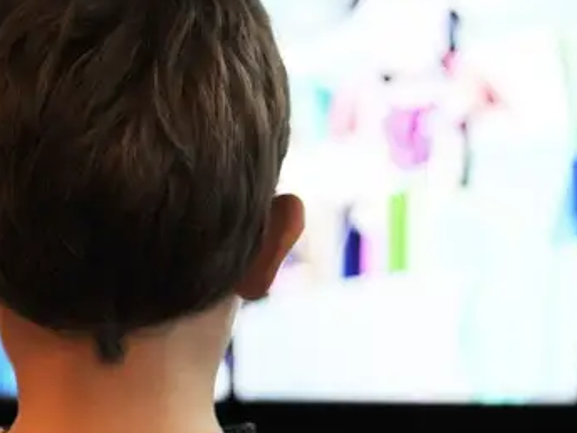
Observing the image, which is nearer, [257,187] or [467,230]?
[257,187]

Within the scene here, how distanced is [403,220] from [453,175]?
0.06m

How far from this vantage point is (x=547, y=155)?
4.76 ft

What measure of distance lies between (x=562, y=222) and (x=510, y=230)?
0.16 ft

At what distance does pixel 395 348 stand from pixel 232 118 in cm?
72

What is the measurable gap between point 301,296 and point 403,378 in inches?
4.9

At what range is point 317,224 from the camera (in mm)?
1440

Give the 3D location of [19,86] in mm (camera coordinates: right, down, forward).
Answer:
(-132, -64, 751)

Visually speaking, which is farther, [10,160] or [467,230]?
[467,230]

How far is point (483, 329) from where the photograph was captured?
1.48 metres

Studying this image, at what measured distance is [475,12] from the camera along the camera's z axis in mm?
1419

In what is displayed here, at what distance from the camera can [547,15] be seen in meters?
1.43

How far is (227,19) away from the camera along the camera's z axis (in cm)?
79

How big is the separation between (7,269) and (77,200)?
6cm

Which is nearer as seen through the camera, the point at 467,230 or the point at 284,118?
the point at 284,118

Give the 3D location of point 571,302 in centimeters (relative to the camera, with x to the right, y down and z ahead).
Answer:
(26, 8, 149)

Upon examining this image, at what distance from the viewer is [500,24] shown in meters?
1.42

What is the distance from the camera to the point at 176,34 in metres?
0.77

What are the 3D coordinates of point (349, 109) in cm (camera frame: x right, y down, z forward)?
(6, -10, 142)

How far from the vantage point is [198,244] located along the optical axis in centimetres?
79

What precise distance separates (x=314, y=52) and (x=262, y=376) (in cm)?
31
